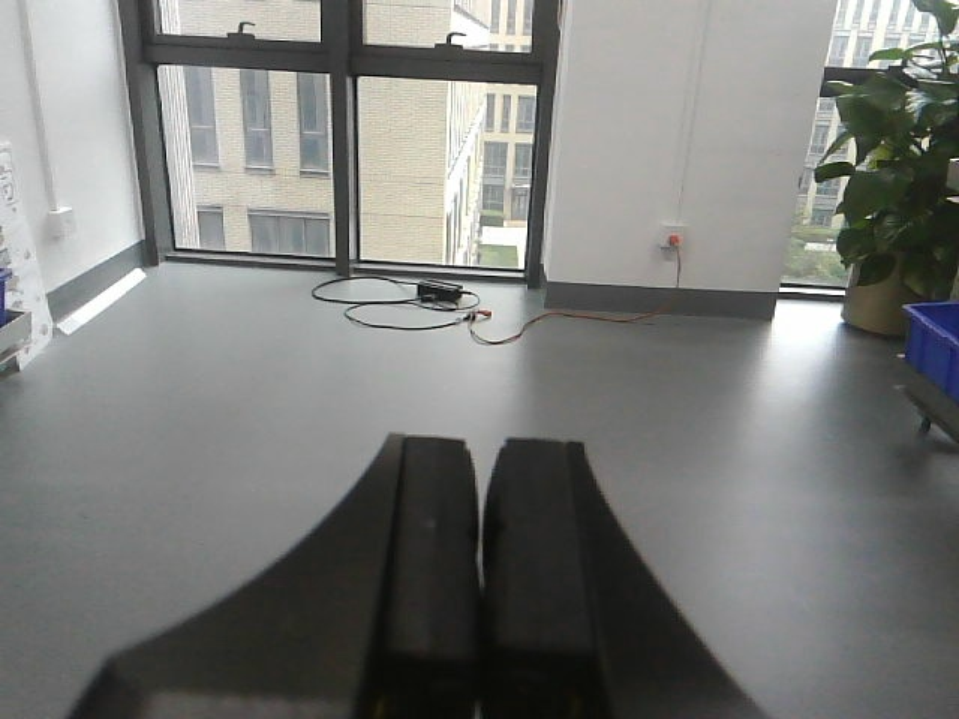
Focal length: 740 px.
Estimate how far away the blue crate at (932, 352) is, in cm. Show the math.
Real size ≈ 21.3 cm
Endpoints: (932, 303), (932, 381)
Size in pixels = 381 - 303 = 78 px
Depth = focal length · real size / size in pixels = 740 · 21.3 / 78 = 202.1 cm
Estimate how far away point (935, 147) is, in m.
2.439
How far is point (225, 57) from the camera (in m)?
3.007
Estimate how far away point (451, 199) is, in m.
3.164
